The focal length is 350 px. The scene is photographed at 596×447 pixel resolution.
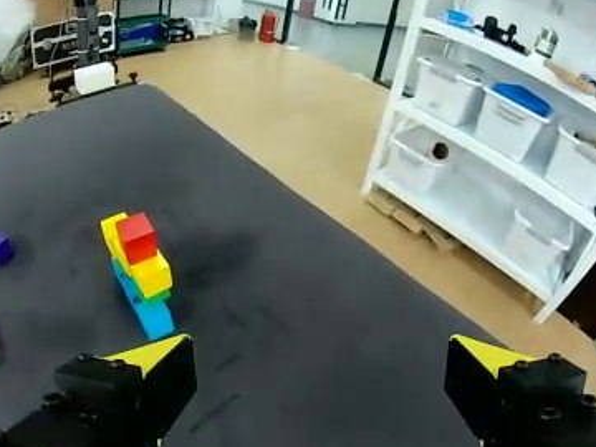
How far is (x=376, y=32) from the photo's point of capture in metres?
3.123

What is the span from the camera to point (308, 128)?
2.307 meters

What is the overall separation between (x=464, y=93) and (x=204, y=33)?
12.671 feet

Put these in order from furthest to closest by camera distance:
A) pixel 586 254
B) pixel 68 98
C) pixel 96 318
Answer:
pixel 68 98 → pixel 586 254 → pixel 96 318

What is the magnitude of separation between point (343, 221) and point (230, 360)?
1348mm

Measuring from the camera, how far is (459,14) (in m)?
1.119

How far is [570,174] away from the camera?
3.329 feet

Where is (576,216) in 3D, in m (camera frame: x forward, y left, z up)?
(1.018, -1.049, 0.025)

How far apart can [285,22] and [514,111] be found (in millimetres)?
3458

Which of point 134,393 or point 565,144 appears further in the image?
point 565,144

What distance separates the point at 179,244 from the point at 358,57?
11.613 ft

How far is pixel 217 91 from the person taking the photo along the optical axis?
2.616 metres

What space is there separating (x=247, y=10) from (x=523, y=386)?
5.055m

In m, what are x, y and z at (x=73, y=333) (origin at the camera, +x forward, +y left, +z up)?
(0.315, 0.250, -0.120)

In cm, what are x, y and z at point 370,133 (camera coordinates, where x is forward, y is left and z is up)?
(239.2, -50.4, 64.2)

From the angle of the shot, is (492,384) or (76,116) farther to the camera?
(76,116)

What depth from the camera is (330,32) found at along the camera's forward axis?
3523mm

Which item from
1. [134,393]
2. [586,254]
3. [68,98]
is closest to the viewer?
[134,393]

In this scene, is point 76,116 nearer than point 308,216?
No

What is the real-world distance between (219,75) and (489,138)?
2.464 meters

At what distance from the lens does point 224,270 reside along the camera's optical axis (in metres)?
0.419

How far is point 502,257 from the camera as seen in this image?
1.350 meters

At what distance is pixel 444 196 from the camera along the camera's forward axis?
1.623 m
